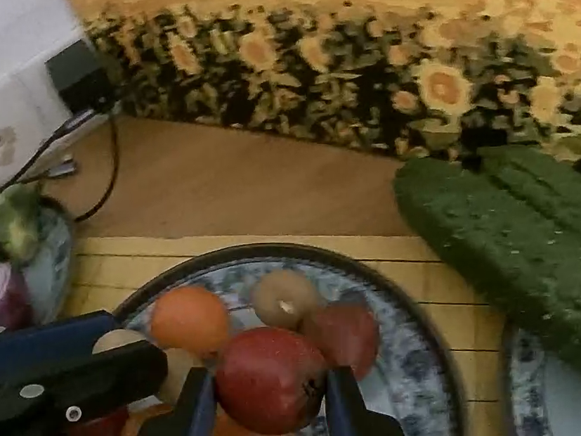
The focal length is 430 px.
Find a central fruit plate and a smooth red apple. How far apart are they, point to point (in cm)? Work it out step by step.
Central fruit plate: at (420, 359), depth ≈ 15.8 cm
Smooth red apple: at (272, 389), depth ≈ 10.8 cm
Gap across the image ≈ 5.7 cm
Depth gap = 15.8 − 10.8 = 5.0 cm
Distance = √(gap across the image² + depth gap²) = √(5.7² + 5.0²) = 7.6 cm
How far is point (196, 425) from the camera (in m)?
0.092
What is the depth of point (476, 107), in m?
0.186
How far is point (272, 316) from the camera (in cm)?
16.9
